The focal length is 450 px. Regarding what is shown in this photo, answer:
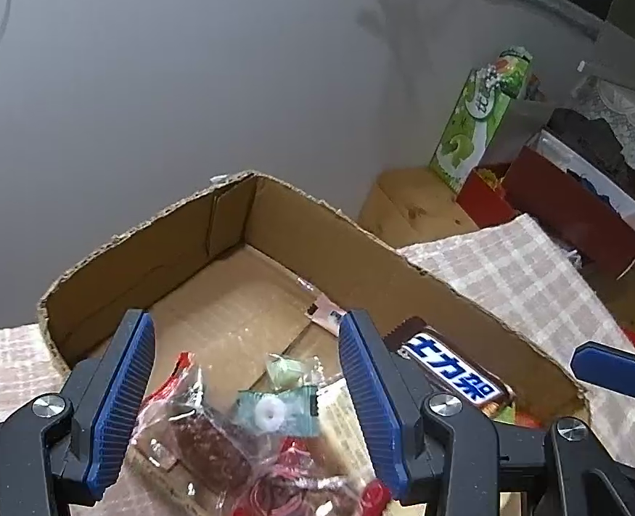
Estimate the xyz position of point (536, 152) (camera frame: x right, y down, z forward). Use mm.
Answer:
(398, -174, 714)

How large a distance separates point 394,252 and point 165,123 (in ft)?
1.487

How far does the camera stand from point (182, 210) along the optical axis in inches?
9.13

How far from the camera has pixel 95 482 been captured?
0.061 m

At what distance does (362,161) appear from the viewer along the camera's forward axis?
84.1 centimetres

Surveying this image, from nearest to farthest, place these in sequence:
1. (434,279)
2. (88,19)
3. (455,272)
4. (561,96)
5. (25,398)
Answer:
(25,398), (434,279), (455,272), (88,19), (561,96)

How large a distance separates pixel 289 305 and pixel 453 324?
10.1cm

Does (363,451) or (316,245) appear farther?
(316,245)

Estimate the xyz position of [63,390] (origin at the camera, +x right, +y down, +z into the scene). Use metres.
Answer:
(-0.049, 0.028, 0.077)

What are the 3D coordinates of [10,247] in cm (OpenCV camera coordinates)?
(-49.0, -0.4, 59.6)

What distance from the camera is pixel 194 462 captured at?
17.8 cm

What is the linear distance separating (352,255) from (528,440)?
0.660 feet

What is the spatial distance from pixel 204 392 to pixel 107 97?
0.472 m

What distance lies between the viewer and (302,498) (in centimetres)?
16.1

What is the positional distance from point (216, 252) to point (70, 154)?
1.311 ft

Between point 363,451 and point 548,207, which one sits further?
point 548,207

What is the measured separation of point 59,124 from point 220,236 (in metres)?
0.390

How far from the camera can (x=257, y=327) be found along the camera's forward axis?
0.858ft

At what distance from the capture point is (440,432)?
2.92 inches

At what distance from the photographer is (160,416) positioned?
18.0cm

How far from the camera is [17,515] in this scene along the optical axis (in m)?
0.045

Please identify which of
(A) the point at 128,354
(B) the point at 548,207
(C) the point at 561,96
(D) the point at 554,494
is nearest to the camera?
(D) the point at 554,494

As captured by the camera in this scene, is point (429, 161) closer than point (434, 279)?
No
